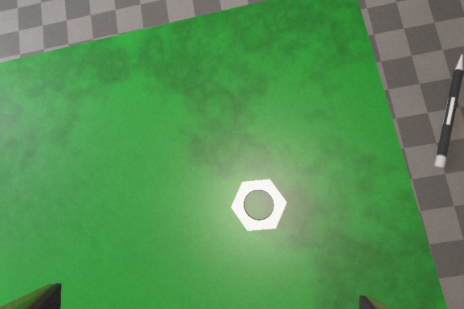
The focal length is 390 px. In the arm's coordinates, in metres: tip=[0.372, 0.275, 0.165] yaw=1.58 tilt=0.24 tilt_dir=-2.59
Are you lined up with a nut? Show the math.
Nut: pixel (251, 221)
Going straight down, the gripper lands at: (240, 241)
Gap right in the picture ≈ 0.009 m
Gap up in the picture ≈ 0.018 m
Picture right, in the arm's axes = (cos(yaw), sin(yaw)) = (cos(1.58), sin(1.58)) = (-0.009, 1.000)
Picture up, in the arm's axes = (-sin(yaw), cos(yaw)) = (-1.000, -0.009)
Move = gap right × picture right + gap up × picture up = 0.009 × (-0.009, 1.000) + 0.018 × (-1.000, -0.009) = (-0.018, 0.009) m
New position = tip + move = (0.372, 0.275) + (-0.018, 0.009) = (0.354, 0.284) m
Distance to move = √((-0.018)² + 0.009²) = 0.02012 m
Lined up (within 0.02 m)? 0.02012 ≥ 0.02, so no
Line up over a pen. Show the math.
Pen: pixel (449, 115)
Going straight down, the gripper lands at: (240, 241)
Gap right in the picture ≈ 0.169 m
Gap up in the picture ≈ 0.109 m
Picture right, in the arm's axes = (cos(yaw), sin(yaw)) = (cos(1.58), sin(1.58)) = (-0.009, 1.000)
Picture up, in the arm's axes = (-sin(yaw), cos(yaw)) = (-1.000, -0.009)
Move = gap right × picture right + gap up × picture up = 0.169 × (-0.009, 1.000) + 0.109 × (-1.000, -0.009) = (-0.111, 0.168) m
New position = tip + move = (0.372, 0.275) + (-0.111, 0.168) = (0.261, 0.443) m
Distance to move = √((-0.111)² + 0.168²) = 0.201 m
Lined up to begin with (within 0.02 m)? 0.201 ≥ 0.02, so no
